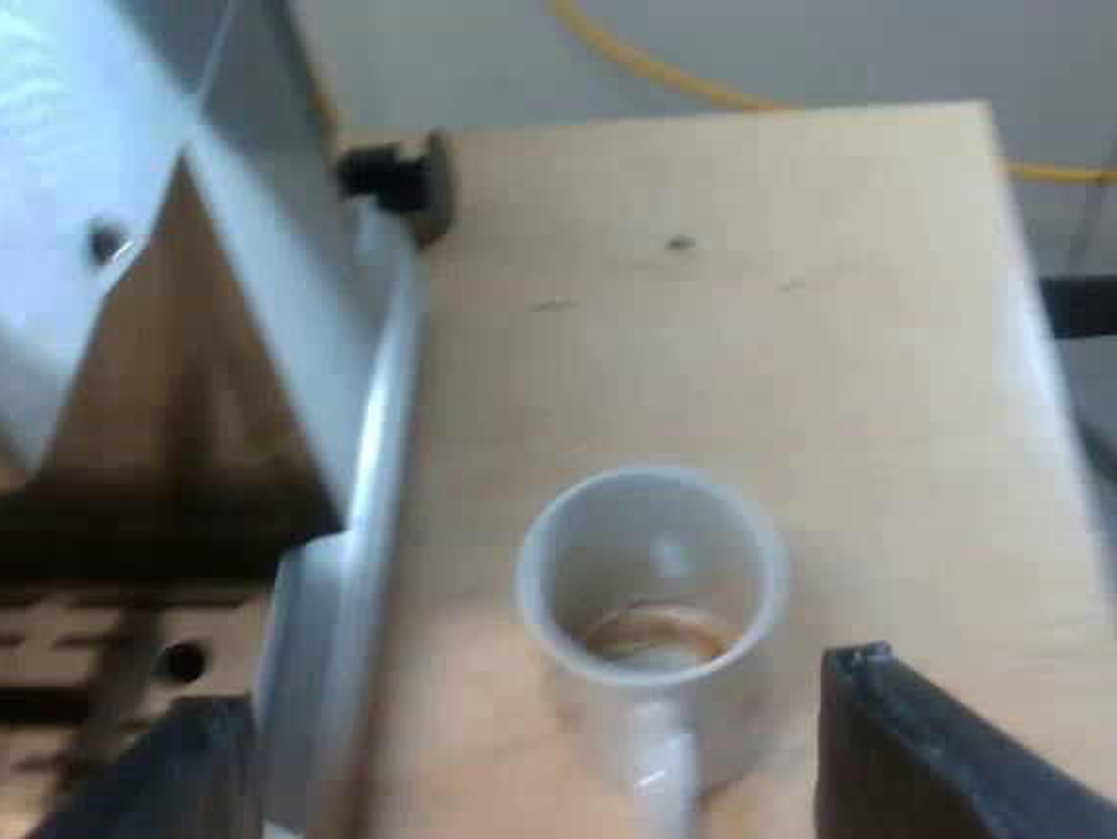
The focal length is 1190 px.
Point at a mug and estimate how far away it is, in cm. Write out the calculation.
Location: (655, 555)
Opposite edges: (598, 476), (743, 768)
Apparent size = sqrt((743 - 598)^2 + (768 - 476)^2) = 326 px
Real size: about 11.6 cm
Depth = focal length * real size / apparent size = 1190 * 11.6 / 326 = 42.3 cm
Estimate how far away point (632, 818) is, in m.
0.42
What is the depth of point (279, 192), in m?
0.40
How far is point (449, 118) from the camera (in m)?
1.20
